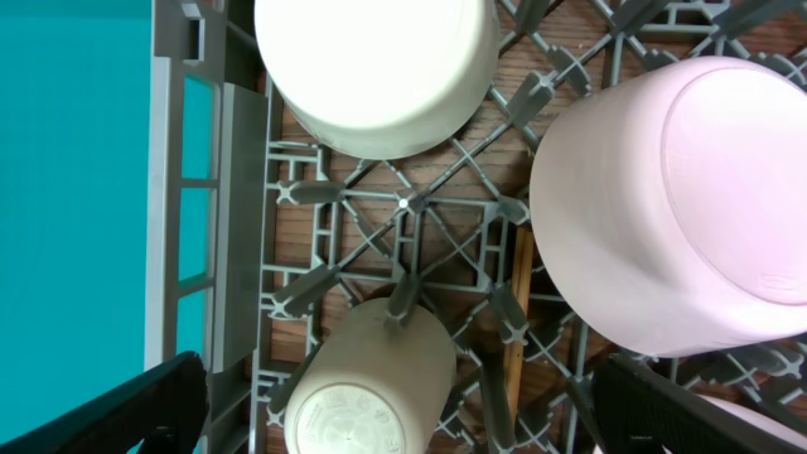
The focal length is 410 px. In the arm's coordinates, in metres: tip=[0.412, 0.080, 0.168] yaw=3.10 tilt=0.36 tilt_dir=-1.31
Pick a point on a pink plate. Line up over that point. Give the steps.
Pink plate: at (682, 216)
Spot straight below the gripper: (429, 259)
Gap right in the picture ≈ 0.083 m
Gap up in the picture ≈ 0.035 m
Picture right, in the arm's axes = (cos(yaw), sin(yaw)) = (cos(3.10), sin(3.10)) = (-0.999, 0.042)
Picture up, in the arm's axes = (-sin(yaw), cos(yaw)) = (-0.042, -0.999)
Move = gap right · picture right + gap up · picture up = 0.083 · (-0.999, 0.042) + 0.035 · (-0.042, -0.999) = (-0.084, -0.031) m
New position = tip + move = (0.412, 0.080) + (-0.084, -0.031) = (0.328, 0.049) m
Length of the move = √((-0.084)² + (-0.031)²) = 0.090 m
Lined up to begin with (within 0.02 m)? 0.090 ≥ 0.02, so no
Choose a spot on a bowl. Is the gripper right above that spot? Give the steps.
Bowl: at (372, 63)
Spot straight below the gripper: (429, 259)
Gap right in the picture ≈ -0.022 m
Gap up in the picture ≈ 0.095 m
Picture right, in the arm's axes = (cos(yaw), sin(yaw)) = (cos(3.10), sin(3.10)) = (-0.999, 0.042)
Picture up, in the arm's axes = (-sin(yaw), cos(yaw)) = (-0.042, -0.999)
Move = gap right · picture right + gap up · picture up = -0.022 · (-0.999, 0.042) + 0.095 · (-0.042, -0.999) = (0.018, -0.096) m
New position = tip + move = (0.412, 0.080) + (0.018, -0.096) = (0.430, -0.016) m
Length of the move = √(0.018² + (-0.096)²) = 0.098 m
Lined up (within 0.02 m)? 0.098 ≥ 0.02, so no
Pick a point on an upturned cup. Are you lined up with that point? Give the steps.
Upturned cup: at (366, 397)
Spot straight below the gripper: (429, 259)
Gap right in the picture ≈ -0.019 m
Gap up in the picture ≈ -0.037 m
Picture right, in the arm's axes = (cos(yaw), sin(yaw)) = (cos(3.10), sin(3.10)) = (-0.999, 0.042)
Picture up, in the arm's axes = (-sin(yaw), cos(yaw)) = (-0.042, -0.999)
Move = gap right · picture right + gap up · picture up = -0.019 · (-0.999, 0.042) + (-0.037) · (-0.042, -0.999) = (0.021, 0.036) m
New position = tip + move = (0.412, 0.080) + (0.021, 0.036) = (0.433, 0.116) m
Length of the move = √(0.021² + 0.036²) = 0.042 m
Lined up (within 0.02 m)? 0.042 ≥ 0.02, so no
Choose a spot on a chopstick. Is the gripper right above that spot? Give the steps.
Chopstick: at (523, 262)
Spot straight below the gripper: (429, 259)
Gap right in the picture ≈ 0.054 m
Gap up in the picture ≈ 0.002 m
Picture right, in the arm's axes = (cos(yaw), sin(yaw)) = (cos(3.10), sin(3.10)) = (-0.999, 0.042)
Picture up, in the arm's axes = (-sin(yaw), cos(yaw)) = (-0.042, -0.999)
Move = gap right · picture right + gap up · picture up = 0.054 · (-0.999, 0.042) + 0.002 · (-0.042, -0.999) = (-0.054, 0.000) m
New position = tip + move = (0.412, 0.080) + (-0.054, 0.000) = (0.358, 0.080) m
Length of the move = √((-0.054)² + 0.000²) = 0.054 m
Lined up (within 0.02 m)? 0.054 ≥ 0.02, so no
